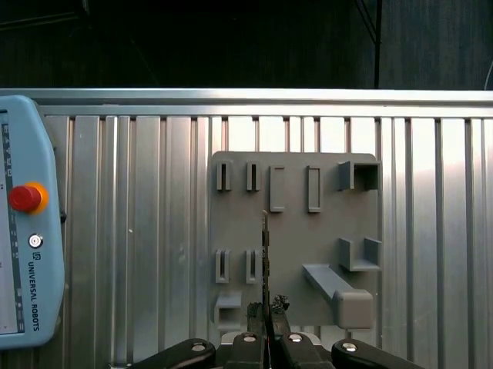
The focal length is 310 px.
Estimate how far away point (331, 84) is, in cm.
120.2
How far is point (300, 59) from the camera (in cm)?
120.9
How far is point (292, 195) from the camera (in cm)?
38.3
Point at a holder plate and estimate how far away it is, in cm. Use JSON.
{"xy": [296, 231], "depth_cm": 38.2}
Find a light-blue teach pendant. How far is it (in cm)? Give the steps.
Location: (27, 231)
Endpoints: (32, 101), (32, 346)
Size in the image = 346 - 101 = 245 px
Physical size ≈ 28.5 cm
Depth = focal length * physical size / size in the image = 310 * 28.5 / 245 = 36.1 cm
